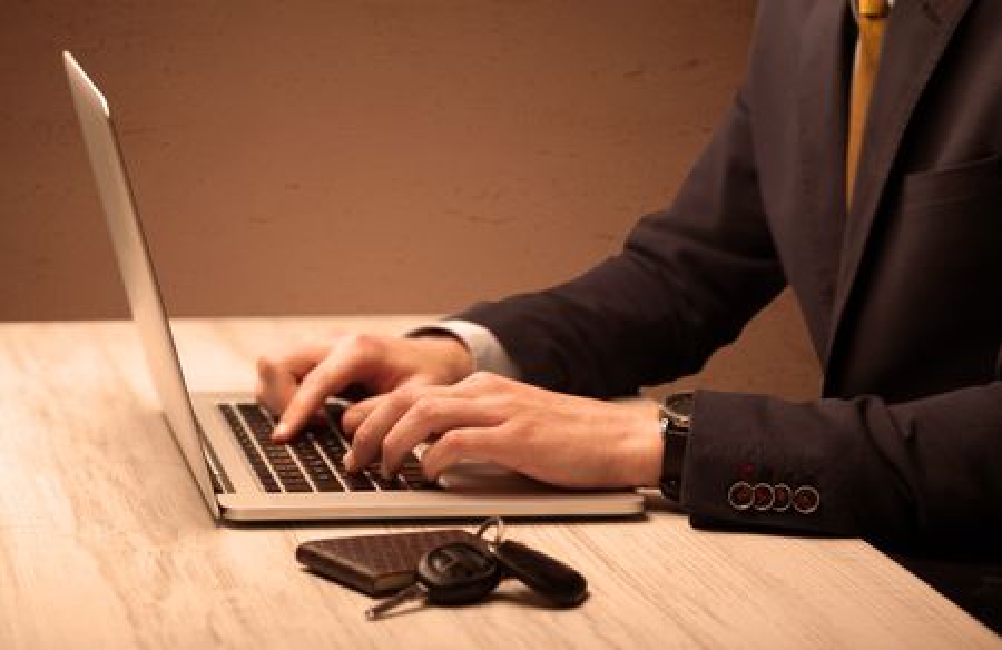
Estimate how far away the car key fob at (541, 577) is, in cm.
127.3
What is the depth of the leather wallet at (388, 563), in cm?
129.7
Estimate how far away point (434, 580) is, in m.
1.27
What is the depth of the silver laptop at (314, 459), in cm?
142.7
